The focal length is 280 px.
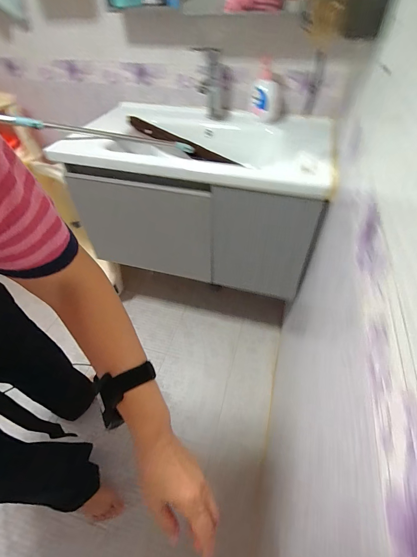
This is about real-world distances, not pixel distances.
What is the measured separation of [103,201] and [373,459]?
1.185 metres

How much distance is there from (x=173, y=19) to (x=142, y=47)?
0.550ft

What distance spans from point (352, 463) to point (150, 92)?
147.9cm

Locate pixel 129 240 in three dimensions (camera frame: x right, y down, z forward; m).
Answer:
(-0.269, -0.131, 0.944)

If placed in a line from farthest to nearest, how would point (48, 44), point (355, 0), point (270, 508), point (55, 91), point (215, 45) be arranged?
point (55, 91)
point (48, 44)
point (270, 508)
point (215, 45)
point (355, 0)

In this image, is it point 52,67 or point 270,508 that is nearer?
point 270,508

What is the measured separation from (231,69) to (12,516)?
1.555 metres

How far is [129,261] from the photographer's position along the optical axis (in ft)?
3.342

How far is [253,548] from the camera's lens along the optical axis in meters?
0.843

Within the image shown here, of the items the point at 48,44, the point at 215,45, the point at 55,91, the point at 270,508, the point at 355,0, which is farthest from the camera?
the point at 55,91

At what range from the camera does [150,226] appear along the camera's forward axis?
90.0cm

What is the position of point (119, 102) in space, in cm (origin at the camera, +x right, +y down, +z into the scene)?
(-35.5, -70.0, 109.9)

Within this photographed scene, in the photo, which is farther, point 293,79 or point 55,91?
point 55,91

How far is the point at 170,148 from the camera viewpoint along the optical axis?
918mm

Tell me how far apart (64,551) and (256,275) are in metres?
1.011

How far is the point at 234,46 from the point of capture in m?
0.791

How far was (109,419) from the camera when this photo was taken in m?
0.351

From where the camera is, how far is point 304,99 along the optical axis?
0.891 meters

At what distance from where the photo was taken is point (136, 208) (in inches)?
33.93

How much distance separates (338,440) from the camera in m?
0.953

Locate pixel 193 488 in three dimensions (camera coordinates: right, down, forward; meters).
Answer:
(-0.017, 0.227, 0.299)

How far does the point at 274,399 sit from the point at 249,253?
1.994ft
